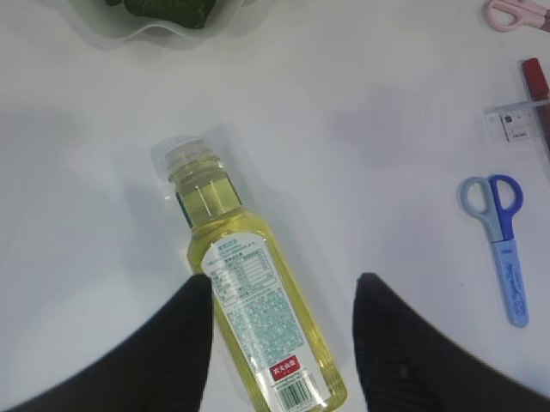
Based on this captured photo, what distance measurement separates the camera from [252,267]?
273 millimetres

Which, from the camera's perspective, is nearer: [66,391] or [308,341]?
[66,391]

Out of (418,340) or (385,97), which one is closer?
(418,340)

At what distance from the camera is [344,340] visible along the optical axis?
1.074 feet

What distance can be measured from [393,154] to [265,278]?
0.161m

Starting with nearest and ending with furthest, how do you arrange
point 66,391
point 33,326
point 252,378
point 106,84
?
1. point 66,391
2. point 252,378
3. point 33,326
4. point 106,84

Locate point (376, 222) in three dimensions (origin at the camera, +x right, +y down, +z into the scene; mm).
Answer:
(83, 25, 346)

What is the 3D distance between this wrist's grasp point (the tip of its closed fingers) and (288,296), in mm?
157

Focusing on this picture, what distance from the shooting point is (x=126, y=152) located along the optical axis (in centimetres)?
34.3

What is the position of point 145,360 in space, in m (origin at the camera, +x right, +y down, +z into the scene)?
(-0.023, 0.030, 0.076)

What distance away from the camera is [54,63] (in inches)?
13.85

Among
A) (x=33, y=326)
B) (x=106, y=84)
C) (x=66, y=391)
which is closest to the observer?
(x=66, y=391)

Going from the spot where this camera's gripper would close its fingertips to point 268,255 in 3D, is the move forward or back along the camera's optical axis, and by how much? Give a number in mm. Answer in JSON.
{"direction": "forward", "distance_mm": 157}

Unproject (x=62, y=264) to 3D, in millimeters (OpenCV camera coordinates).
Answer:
(-162, 55, 324)

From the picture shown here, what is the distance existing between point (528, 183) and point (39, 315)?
15.88 inches

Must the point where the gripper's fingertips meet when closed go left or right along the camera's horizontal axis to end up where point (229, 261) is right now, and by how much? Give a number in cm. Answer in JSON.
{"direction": "left", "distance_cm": 3.1}

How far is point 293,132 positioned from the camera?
1.165 ft

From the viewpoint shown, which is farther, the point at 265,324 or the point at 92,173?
the point at 92,173

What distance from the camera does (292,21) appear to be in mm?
374

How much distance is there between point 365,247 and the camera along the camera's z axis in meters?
0.342

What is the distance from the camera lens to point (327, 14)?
37.8 centimetres

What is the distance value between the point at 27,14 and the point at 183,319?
372mm

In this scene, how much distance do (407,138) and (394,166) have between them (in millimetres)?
28

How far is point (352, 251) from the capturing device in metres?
0.340

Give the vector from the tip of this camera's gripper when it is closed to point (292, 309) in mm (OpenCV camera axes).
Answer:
(9, 44, 151)

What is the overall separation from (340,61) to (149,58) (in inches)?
6.42

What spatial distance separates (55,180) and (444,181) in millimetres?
315
